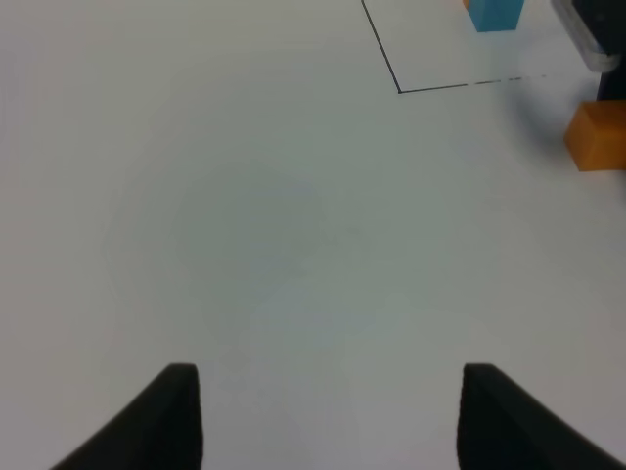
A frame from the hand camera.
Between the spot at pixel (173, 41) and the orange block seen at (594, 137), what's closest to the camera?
orange block seen at (594, 137)
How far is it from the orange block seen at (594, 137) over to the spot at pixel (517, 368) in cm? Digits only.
16.5
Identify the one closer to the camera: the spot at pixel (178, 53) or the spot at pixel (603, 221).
spot at pixel (603, 221)
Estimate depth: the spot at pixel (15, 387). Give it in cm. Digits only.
28.7
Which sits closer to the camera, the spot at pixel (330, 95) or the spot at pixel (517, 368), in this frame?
spot at pixel (517, 368)
